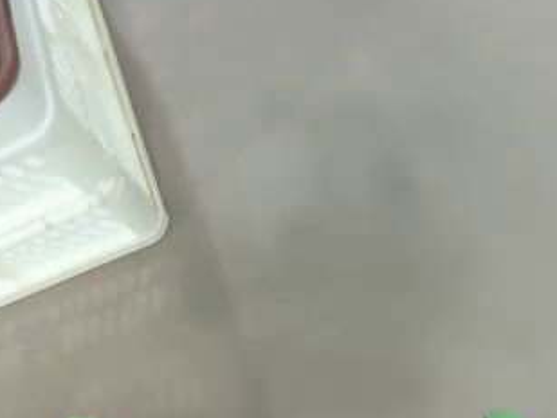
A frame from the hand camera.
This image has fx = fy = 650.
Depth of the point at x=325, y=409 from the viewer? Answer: ~14.6 in
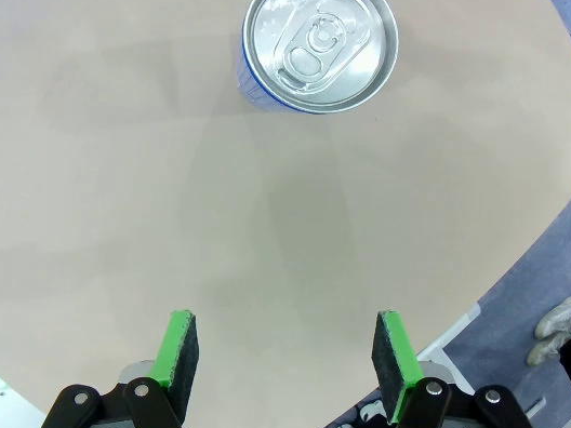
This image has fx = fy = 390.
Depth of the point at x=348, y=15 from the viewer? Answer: ~4.7 in
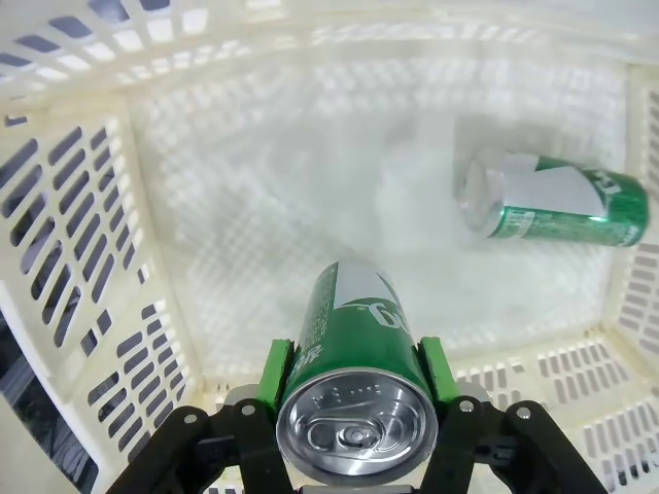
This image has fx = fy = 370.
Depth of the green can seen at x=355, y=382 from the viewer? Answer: ~4.1 in
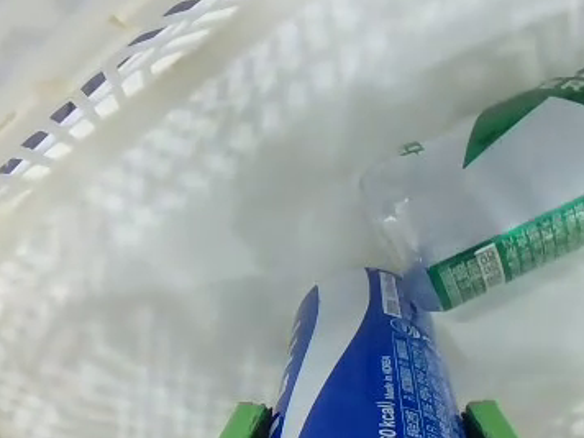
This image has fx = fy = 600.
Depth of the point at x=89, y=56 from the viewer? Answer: ~4.8 in
